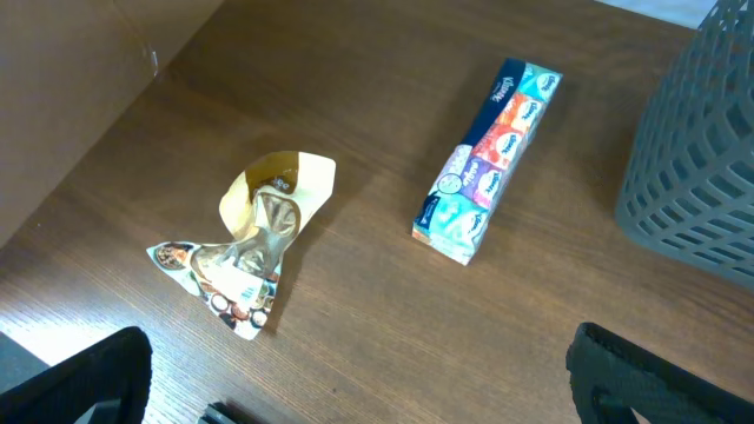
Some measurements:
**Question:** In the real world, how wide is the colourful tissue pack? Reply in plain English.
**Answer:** The colourful tissue pack is roughly 6.7 cm across.

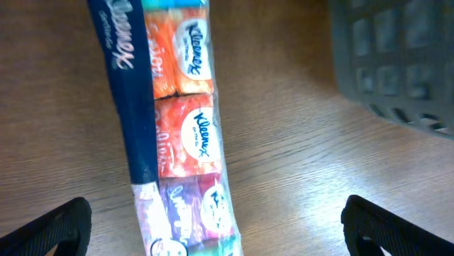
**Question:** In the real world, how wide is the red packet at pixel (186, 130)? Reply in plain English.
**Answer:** The red packet at pixel (186, 130) is roughly 3.9 cm across.

